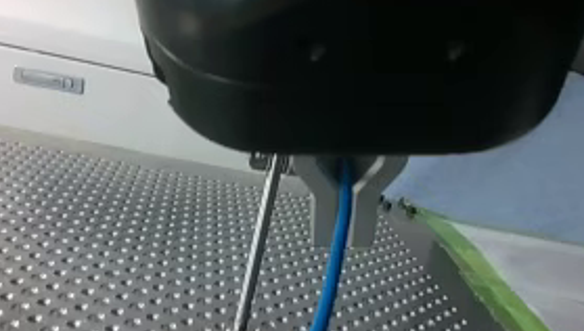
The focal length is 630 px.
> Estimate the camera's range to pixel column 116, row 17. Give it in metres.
1.34
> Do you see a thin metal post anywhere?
yes
